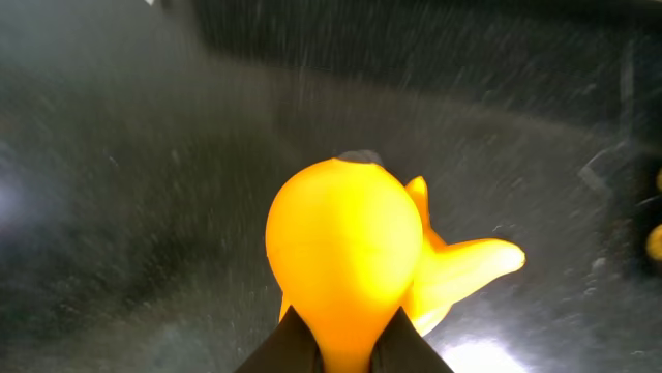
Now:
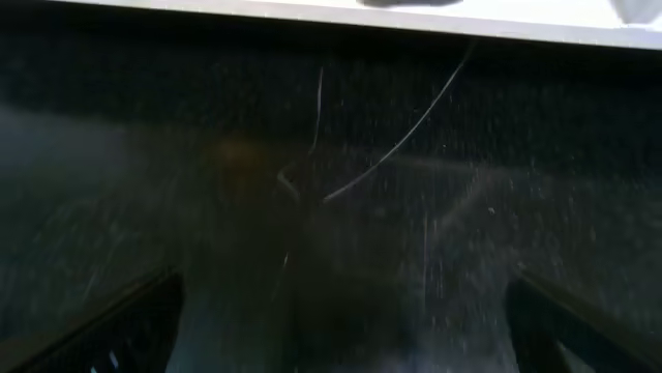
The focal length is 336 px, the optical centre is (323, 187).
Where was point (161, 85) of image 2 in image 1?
[432, 44]
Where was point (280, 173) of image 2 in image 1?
[587, 161]
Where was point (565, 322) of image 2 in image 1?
on the gripper
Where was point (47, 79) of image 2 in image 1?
[299, 27]
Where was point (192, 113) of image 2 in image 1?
[475, 81]
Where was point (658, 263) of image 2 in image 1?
out of view
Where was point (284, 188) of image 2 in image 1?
[594, 178]
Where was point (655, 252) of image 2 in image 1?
out of view
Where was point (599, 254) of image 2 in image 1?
out of view
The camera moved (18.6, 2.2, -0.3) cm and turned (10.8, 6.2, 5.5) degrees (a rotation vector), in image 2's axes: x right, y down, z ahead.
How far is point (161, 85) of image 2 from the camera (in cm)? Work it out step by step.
Same point in image 1: (432, 44)
Lens distortion: small
With the camera's turn undone = (432, 44) rotated by (-10.8, -6.2, -5.5) degrees = (378, 109)
Shift in x = 378 − 161 = 217 px
Pixels from centre = 378 − 323 = 55 px
Depth = (focal length × move right − pixels from centre × move ahead) / shift = (336 × 18.6 − 55 × (-0.3)) / 217 = (6249.6 − (-16.5)) / 217 = 6266.1 / 217 = 28.9 cm
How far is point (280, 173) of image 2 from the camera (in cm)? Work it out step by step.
Same point in image 1: (587, 161)
Lens distortion: small
With the camera's turn undone = (587, 161) rotated by (-10.8, -6.2, -5.5) degrees = (531, 202)
Shift in x = 531 − 280 = 251 px
Pixels from centre = 531 − 323 = 208 px
Depth = (focal length × move right − pixels from centre × move ahead) / shift = (336 × 18.6 − 208 × (-0.3)) / 251 = (6249.6 − (-62.4)) / 251 = 6312 / 251 = 25.1 cm
